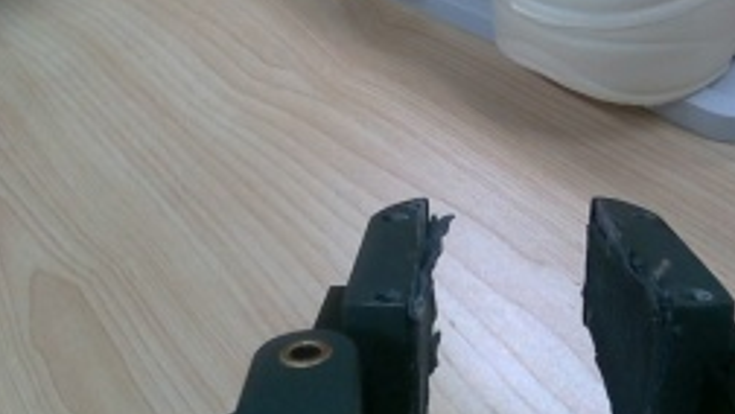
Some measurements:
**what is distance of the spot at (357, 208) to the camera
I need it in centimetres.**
Approximately 23.4cm.

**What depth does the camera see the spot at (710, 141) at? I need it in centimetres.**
Approximately 20.3cm.

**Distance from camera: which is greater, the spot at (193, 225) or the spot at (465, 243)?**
The spot at (193, 225).

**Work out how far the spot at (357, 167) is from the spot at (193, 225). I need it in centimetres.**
Approximately 6.6cm.

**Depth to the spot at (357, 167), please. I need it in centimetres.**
Approximately 24.6cm.

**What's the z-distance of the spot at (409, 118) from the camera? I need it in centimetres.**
Approximately 25.3cm.

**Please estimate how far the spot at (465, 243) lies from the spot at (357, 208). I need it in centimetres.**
Approximately 4.5cm.

